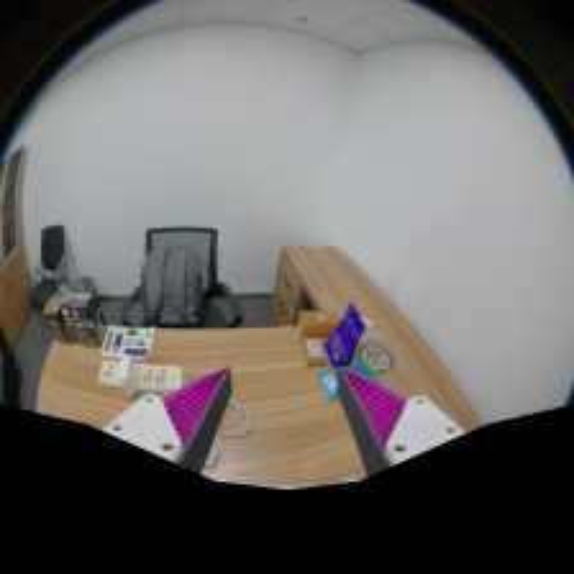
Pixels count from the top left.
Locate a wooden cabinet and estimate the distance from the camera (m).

column 329, row 278, 1.21 m

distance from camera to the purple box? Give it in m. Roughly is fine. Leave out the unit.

0.67

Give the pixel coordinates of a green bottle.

Green bottle not visible

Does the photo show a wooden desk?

Yes

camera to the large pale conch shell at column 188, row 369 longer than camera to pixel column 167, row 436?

Can't see any large pale conch shell

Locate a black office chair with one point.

column 208, row 257

